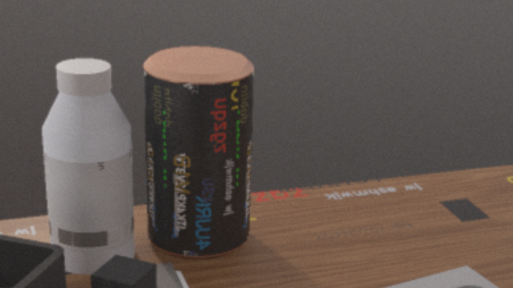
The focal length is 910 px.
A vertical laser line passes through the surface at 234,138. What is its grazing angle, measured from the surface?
Roughly 0°.
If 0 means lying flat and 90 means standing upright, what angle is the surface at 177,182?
Roughly 90°.
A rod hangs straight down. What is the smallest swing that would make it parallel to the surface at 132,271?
Roughly 90°.
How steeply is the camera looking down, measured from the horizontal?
Roughly 22°.
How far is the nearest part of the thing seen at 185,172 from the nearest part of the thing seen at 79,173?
Roughly 10 mm.
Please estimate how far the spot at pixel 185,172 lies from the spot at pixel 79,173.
Roughly 61 mm.
